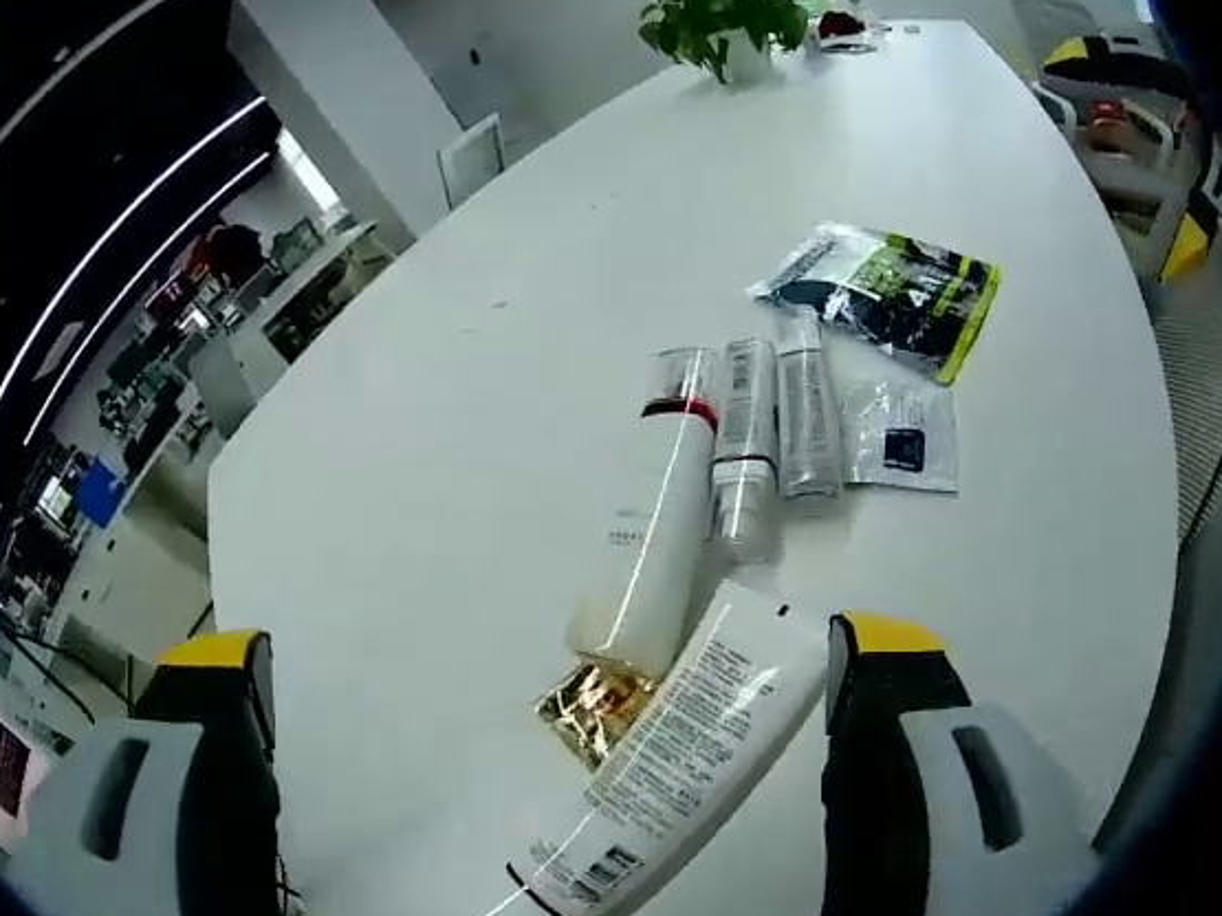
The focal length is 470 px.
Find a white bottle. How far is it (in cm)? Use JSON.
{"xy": [624, 624], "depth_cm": 16.4}
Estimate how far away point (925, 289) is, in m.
0.216
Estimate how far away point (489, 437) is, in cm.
34.9
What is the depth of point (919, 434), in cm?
17.4
